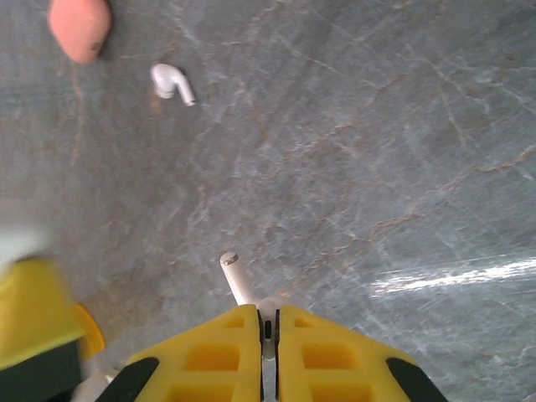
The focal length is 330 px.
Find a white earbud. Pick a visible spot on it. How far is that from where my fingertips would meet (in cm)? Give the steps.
Where the fingertips would meet: pixel (272, 321), depth ≈ 9.3 cm
White earbud: pixel (168, 77), depth ≈ 20.8 cm
Ahead = object depth - fingertip depth = 20.8 - 9.3 = 11.5 cm
Right of the fingertips ≈ -6.6 cm
Down from the fingertips ≈ -11.2 cm
Total distance = √(ahead² + right² + down²) = √(11.5² + (-6.6)² + (-11.2)²) = 17.4 cm
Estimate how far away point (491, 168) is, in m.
0.132
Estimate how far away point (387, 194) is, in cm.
16.2
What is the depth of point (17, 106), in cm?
39.4
